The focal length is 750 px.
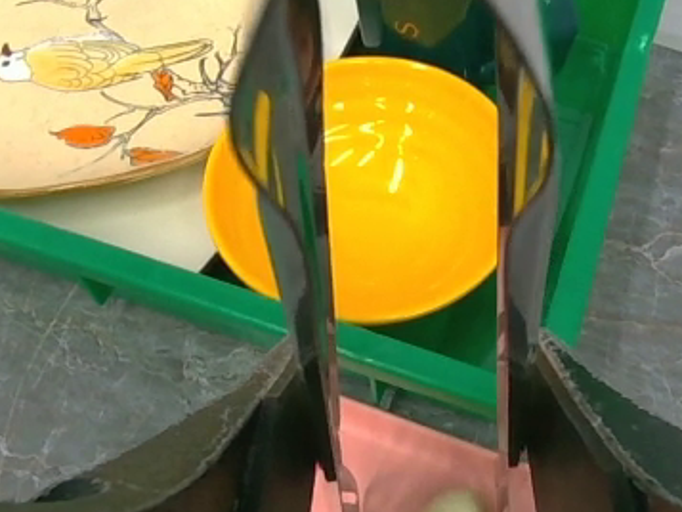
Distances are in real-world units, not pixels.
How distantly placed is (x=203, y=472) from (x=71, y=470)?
24.0 centimetres

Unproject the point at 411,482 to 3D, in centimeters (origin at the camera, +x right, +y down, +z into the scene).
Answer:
(2.7, 8.4, 27.9)

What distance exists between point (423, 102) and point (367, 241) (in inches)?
2.52

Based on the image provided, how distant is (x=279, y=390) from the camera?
0.114m

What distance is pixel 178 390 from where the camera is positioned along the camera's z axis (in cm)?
31.1

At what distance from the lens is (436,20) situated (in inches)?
11.95

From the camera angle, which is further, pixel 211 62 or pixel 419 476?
pixel 211 62

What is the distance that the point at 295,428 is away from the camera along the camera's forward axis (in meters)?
0.120

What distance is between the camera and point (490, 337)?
302 mm

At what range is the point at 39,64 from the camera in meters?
0.378

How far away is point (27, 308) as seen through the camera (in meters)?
0.338

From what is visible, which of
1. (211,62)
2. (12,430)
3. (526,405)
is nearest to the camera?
(526,405)

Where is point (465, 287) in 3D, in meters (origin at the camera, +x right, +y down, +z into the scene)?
(0.045, 0.011, 0.266)

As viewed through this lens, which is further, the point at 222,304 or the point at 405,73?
the point at 405,73

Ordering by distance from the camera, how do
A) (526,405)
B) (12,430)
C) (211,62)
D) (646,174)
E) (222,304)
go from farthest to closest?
(211,62), (646,174), (12,430), (222,304), (526,405)

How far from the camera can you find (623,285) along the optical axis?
315mm

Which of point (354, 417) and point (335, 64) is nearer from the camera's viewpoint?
point (354, 417)

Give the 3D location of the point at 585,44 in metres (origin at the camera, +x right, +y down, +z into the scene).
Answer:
(0.127, -0.110, 0.376)

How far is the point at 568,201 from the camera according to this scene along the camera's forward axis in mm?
316

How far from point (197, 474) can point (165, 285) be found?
0.617 feet

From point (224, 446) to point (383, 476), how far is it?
0.201m

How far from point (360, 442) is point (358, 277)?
6.3cm
